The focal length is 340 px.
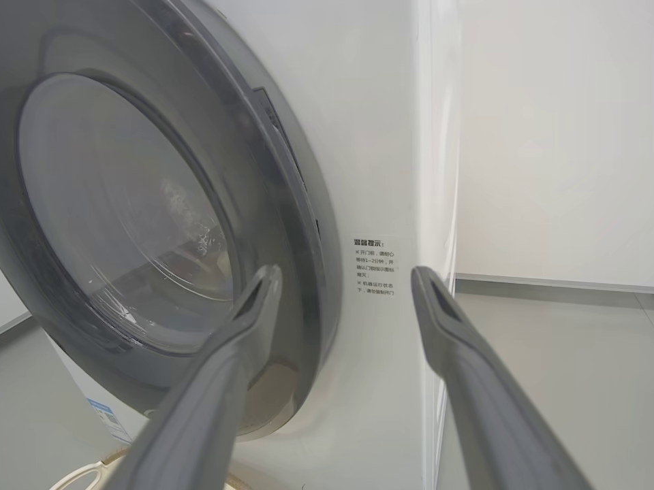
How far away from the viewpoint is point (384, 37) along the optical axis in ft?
0.63

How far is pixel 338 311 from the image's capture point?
0.883 ft

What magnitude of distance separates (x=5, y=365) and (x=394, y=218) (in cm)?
119.0

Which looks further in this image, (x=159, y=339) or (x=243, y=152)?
(x=159, y=339)

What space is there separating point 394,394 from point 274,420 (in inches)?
4.54

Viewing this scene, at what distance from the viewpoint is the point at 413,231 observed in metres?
0.23

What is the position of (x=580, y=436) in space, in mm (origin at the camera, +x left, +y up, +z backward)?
(-435, -328, -528)

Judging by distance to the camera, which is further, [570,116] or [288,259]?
[570,116]

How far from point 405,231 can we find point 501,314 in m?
0.76

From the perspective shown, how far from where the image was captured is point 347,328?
28.1 cm

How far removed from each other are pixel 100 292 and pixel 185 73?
324 mm

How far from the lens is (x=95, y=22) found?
0.22 m

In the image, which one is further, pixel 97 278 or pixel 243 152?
pixel 97 278

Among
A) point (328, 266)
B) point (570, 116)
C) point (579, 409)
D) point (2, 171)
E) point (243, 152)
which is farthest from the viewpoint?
point (570, 116)

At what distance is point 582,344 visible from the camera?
2.362ft

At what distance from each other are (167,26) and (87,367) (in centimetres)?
39.1

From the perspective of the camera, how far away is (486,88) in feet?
2.31

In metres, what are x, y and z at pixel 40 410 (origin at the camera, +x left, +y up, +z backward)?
(0.658, -0.378, -0.729)

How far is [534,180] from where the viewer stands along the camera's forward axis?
2.416 feet

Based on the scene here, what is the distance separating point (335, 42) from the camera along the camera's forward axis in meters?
0.20

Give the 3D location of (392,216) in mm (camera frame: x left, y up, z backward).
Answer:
(-44, 19, -229)

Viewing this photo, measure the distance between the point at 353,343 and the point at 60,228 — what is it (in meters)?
0.36

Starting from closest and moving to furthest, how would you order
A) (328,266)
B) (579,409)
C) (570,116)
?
(328,266), (579,409), (570,116)
